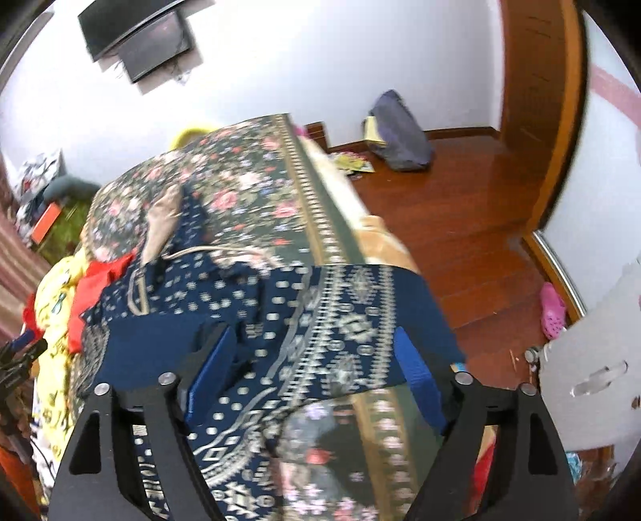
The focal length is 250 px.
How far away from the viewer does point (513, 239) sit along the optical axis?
0.83 metres

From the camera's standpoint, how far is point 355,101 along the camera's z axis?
1186mm

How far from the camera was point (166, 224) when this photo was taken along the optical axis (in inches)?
15.41

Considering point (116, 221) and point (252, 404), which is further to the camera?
point (116, 221)

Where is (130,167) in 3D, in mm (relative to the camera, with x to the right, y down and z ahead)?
(-1193, -638, 1202)

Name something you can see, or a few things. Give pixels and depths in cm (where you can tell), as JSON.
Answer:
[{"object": "wooden floor", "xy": [460, 224], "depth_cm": 94.8}, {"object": "pink shoe", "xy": [552, 308]}, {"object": "dark bag", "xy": [400, 132], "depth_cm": 111.8}]

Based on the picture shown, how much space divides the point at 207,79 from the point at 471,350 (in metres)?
1.67

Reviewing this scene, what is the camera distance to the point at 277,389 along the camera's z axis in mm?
207

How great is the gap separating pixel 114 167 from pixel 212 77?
88.7 centimetres

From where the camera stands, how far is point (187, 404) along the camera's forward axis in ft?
0.21

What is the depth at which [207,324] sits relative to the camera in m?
0.28

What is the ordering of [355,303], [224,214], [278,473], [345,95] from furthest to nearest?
[345,95] > [224,214] > [355,303] > [278,473]

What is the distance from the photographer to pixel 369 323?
244 mm

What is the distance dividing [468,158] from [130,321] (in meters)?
1.73

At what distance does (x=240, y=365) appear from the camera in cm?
23.1

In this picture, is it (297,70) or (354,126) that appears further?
(354,126)

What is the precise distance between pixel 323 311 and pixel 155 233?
336mm

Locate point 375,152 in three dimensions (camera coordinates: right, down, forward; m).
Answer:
(0.355, -0.635, 1.264)
